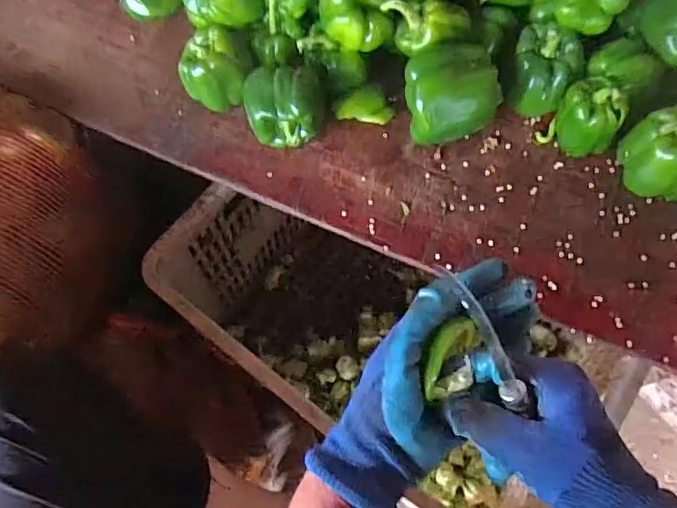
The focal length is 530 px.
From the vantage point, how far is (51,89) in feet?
2.08

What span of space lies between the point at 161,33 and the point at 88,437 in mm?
487

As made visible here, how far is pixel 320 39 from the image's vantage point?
0.58 m

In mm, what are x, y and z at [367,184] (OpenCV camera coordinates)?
(30, -73, 562)

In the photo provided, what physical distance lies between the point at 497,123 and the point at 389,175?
5.19 inches

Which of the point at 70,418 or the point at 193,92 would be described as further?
the point at 193,92

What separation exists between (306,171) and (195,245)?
0.621 ft

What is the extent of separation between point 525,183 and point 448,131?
99mm

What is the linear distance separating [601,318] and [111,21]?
669 mm

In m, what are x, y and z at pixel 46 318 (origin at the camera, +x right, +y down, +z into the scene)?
(-0.309, 0.068, 0.556)

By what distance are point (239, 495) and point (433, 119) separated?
440mm

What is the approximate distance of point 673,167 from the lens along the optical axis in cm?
47.7

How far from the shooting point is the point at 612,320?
1.580 feet

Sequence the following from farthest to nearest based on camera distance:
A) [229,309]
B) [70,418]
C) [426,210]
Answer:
[229,309] > [426,210] > [70,418]

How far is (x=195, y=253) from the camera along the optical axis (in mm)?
676

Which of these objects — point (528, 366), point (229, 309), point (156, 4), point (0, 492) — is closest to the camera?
point (528, 366)

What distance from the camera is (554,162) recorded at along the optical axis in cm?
55.1

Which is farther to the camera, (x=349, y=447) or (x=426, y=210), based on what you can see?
(x=426, y=210)

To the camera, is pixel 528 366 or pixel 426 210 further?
pixel 426 210

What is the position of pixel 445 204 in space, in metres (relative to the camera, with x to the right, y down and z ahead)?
(0.109, -0.051, 0.544)

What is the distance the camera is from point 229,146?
0.60 metres

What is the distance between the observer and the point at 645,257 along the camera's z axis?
1.642 ft

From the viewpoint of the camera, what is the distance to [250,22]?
1.968 feet
